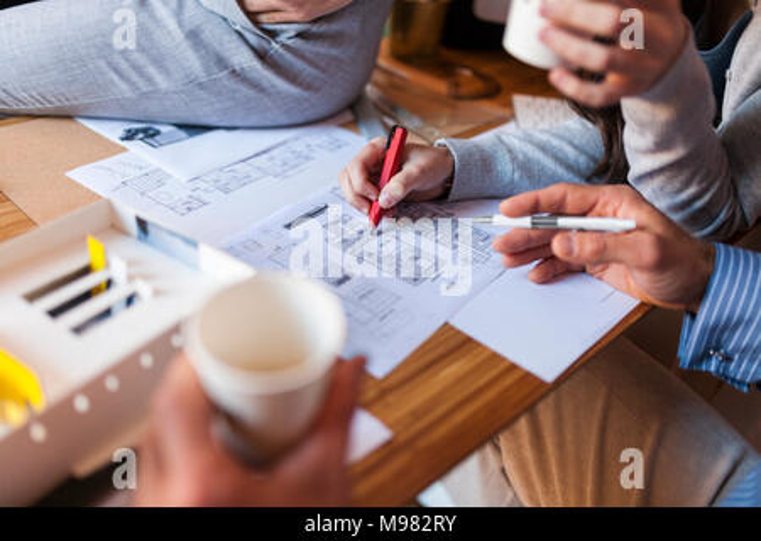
How much jaw opening does the white coffee cup seen at (266, 359) require in metres?
=> 0.094 metres
How much jaw opening does the red pen seen at (389, 168) require in metres?
=> 0.015 metres
Which one is closer up, the red pen seen at (389, 168) or the white coffee cup seen at (266, 359)?
=> The white coffee cup
How far is the red pen seen at (389, 168) away from the white coffee cup seen at (266, 359) in metres?
=> 0.329 metres
